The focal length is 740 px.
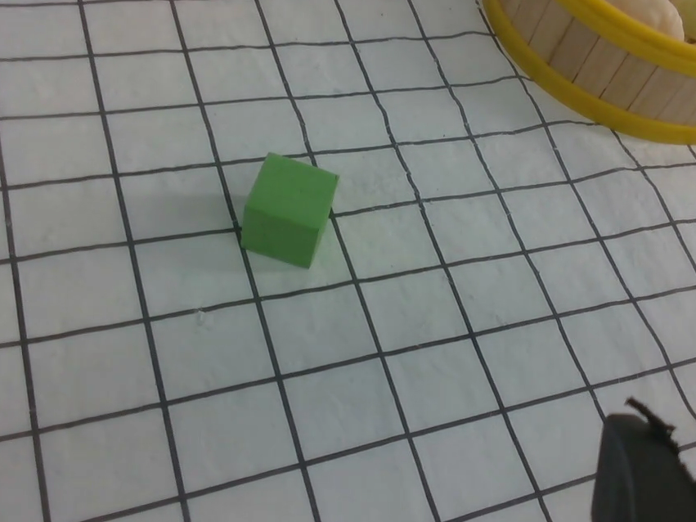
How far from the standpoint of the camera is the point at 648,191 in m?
0.45

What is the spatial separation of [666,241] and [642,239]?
1.6cm

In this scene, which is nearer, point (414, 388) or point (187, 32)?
point (414, 388)

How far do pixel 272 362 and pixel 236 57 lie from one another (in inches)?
7.73

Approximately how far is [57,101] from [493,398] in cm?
26.8

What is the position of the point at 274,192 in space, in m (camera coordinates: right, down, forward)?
(-0.034, -0.032, 0.347)

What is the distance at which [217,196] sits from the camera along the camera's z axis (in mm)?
382

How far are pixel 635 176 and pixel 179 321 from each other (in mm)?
293

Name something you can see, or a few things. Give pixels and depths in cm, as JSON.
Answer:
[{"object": "steamer", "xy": [648, 84], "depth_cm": 42.4}]

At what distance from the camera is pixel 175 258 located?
14.07 inches

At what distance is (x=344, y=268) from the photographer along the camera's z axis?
14.67 inches

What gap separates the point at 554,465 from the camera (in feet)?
1.10

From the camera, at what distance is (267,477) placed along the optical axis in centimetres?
30.7

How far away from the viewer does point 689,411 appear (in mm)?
365

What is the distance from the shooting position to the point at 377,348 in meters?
0.35

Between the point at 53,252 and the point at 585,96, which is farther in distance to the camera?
the point at 585,96

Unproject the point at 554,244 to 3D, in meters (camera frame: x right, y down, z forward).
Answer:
(0.117, -0.010, 0.410)
